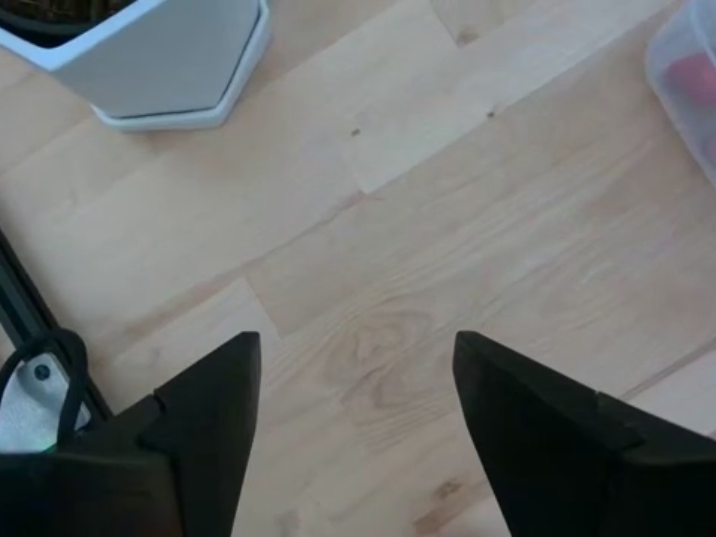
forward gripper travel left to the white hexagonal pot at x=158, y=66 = 138 mm
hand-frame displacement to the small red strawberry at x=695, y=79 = Right: 190 mm, up: 65 mm and forward: 177 mm
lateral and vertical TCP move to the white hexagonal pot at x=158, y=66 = Left: 82 mm and up: 69 mm
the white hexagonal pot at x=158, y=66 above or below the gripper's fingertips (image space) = Above
